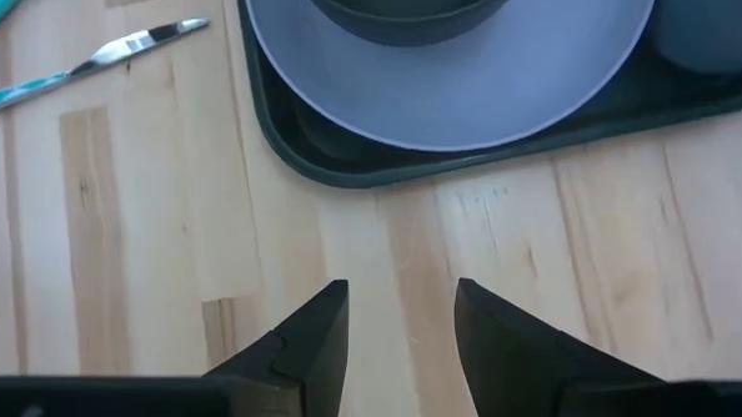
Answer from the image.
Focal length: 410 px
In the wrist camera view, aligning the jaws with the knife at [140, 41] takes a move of 173 millimetres left and 78 millimetres up.
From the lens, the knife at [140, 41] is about 292 millimetres away.
